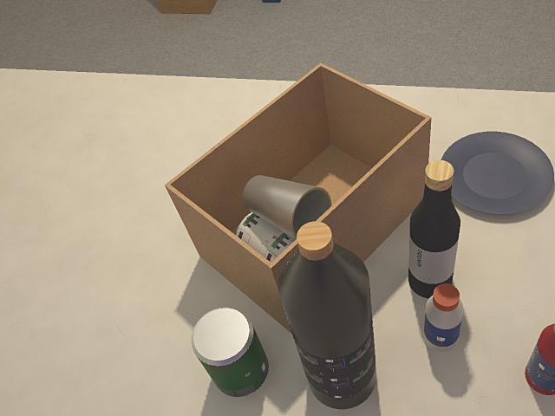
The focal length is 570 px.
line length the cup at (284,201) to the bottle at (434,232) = 19.1 centimetres.
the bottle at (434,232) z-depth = 65.8 centimetres.
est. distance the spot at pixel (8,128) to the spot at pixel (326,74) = 66.9 centimetres.
